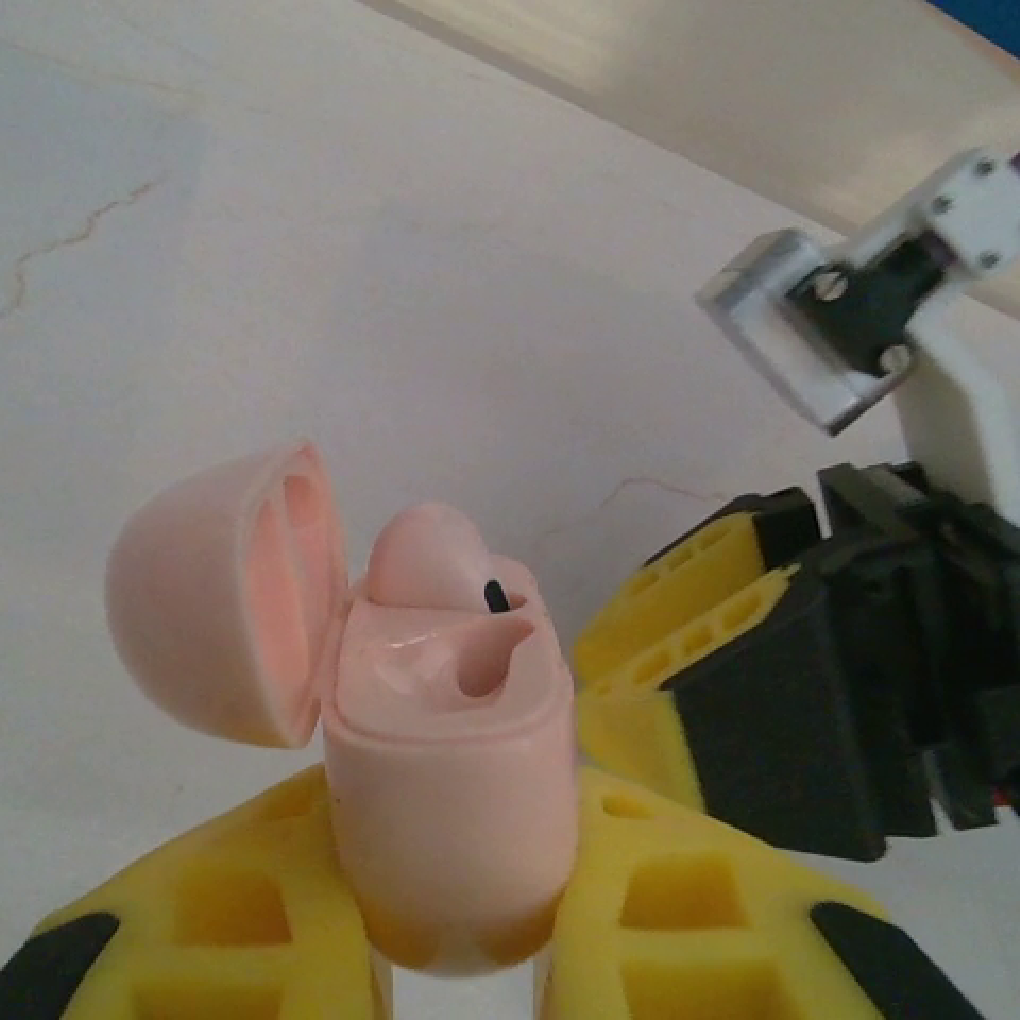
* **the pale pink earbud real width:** 1.2 centimeters
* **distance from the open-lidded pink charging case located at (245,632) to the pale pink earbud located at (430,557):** 2.2 centimeters
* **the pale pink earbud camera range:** 8.1 centimeters
